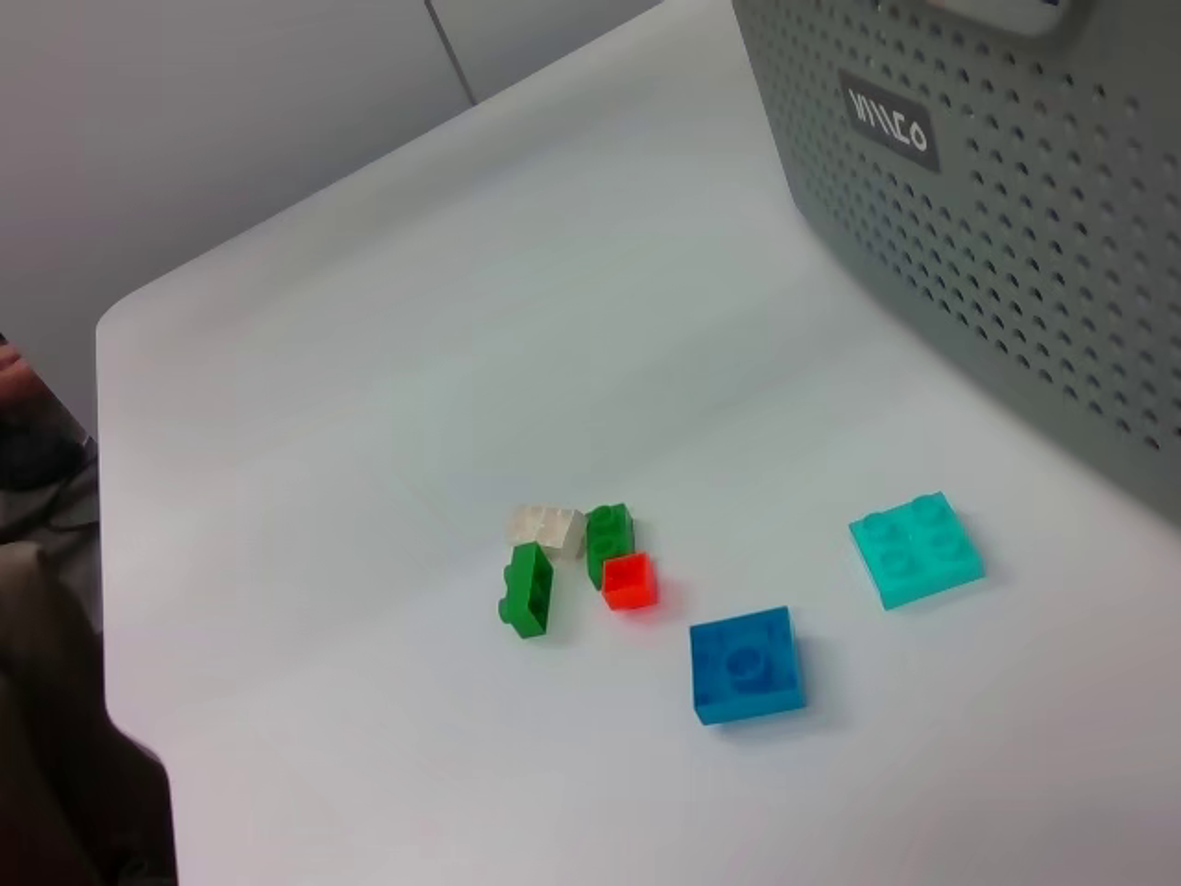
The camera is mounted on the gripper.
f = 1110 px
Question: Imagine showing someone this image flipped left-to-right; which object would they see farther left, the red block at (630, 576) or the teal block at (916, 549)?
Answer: the teal block

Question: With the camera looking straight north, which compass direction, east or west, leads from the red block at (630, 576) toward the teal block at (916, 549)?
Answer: east

